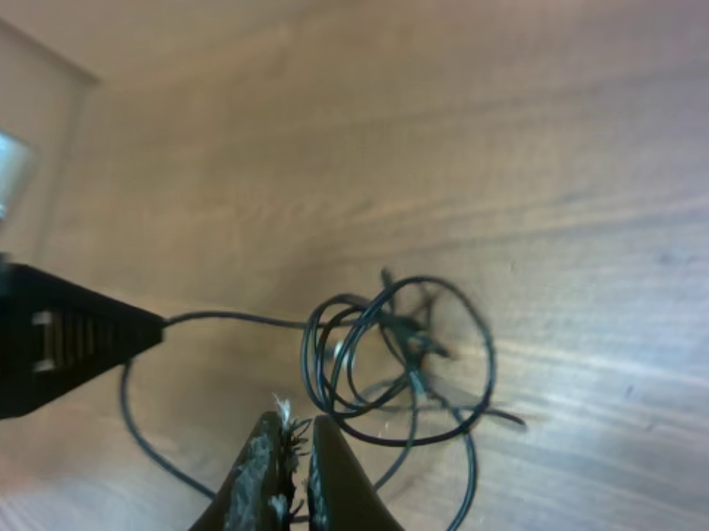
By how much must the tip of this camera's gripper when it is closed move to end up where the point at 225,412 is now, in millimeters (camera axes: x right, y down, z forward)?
(-130, 124, 410)

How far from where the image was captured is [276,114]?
571 millimetres

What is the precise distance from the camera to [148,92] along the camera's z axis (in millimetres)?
740

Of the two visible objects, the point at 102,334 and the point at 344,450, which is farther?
the point at 102,334

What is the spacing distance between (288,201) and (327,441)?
46.5cm

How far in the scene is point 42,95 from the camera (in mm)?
806

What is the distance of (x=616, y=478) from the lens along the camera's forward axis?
32.7 cm

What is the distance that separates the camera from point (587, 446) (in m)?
0.34

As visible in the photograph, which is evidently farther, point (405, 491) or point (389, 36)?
point (389, 36)

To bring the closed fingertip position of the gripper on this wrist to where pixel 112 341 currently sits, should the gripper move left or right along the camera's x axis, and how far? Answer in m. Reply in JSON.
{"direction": "left", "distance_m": 0.111}

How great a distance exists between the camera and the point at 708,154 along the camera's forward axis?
345 millimetres

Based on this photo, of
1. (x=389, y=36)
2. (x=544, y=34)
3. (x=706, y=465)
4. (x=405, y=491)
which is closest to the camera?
(x=706, y=465)

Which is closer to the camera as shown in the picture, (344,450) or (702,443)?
(344,450)

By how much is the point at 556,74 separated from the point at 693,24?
0.296 feet

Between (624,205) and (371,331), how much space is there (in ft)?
0.72

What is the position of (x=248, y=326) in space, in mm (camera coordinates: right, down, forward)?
(-116, 67, 516)

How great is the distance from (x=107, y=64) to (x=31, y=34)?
4.58 inches

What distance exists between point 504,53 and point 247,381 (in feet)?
1.32

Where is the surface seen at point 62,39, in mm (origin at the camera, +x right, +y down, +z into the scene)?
(-463, -361, 712)

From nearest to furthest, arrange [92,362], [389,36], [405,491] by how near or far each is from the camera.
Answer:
[92,362]
[405,491]
[389,36]

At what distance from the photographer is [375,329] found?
438 millimetres

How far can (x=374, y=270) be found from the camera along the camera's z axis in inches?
17.86

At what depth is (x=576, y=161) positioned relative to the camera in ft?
1.26

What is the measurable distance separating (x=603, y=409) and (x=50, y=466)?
0.70 metres

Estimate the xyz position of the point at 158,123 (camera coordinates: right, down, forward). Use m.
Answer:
(-0.299, -0.218, 0.704)

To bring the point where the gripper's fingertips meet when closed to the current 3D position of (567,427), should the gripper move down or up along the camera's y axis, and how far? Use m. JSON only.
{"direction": "down", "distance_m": 0.078}

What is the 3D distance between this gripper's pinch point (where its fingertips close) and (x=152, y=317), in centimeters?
18.0
